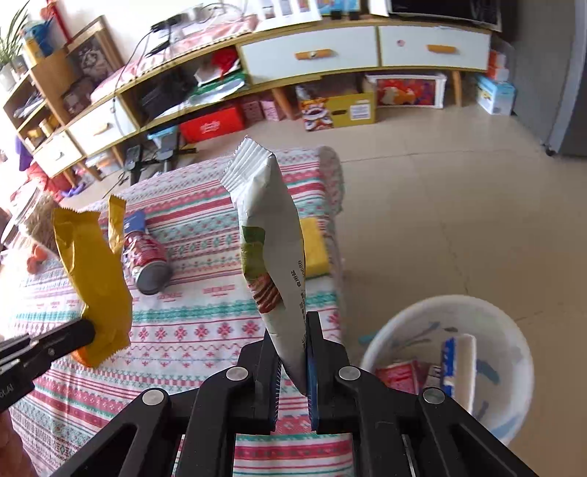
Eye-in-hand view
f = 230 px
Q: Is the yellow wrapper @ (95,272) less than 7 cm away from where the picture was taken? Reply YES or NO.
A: NO.
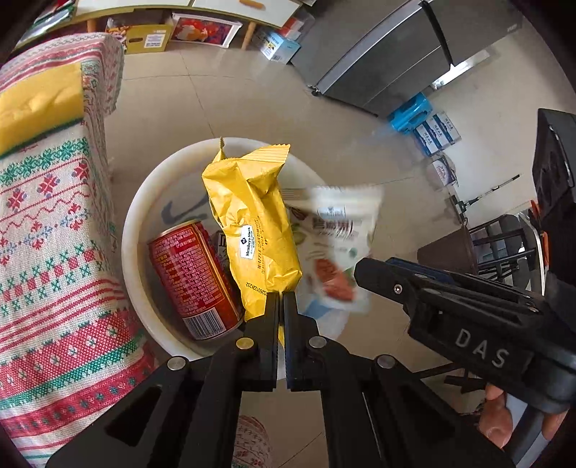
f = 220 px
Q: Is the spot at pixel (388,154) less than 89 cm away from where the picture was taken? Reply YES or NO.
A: NO.
